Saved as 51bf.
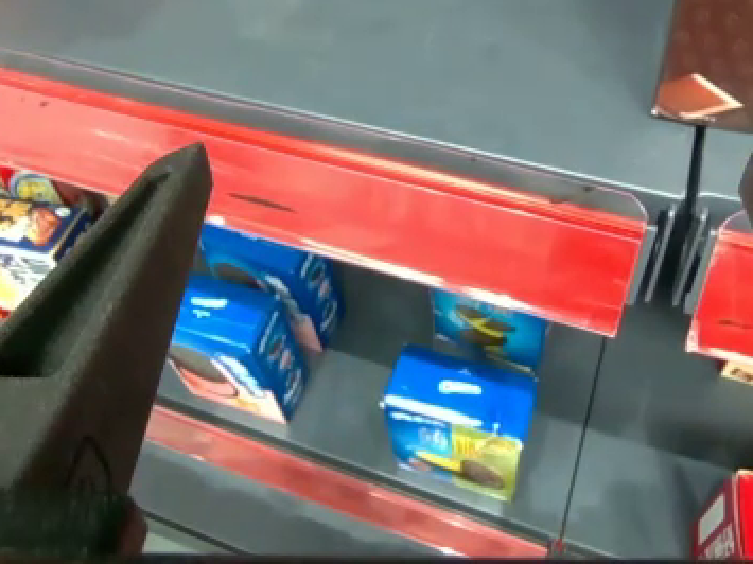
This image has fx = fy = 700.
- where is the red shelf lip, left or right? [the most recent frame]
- Left.
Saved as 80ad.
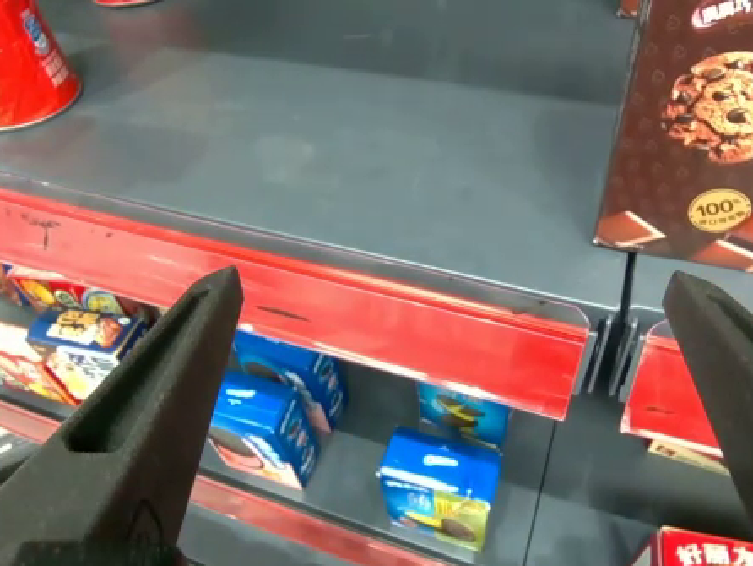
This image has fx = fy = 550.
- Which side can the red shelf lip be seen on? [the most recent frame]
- Left.
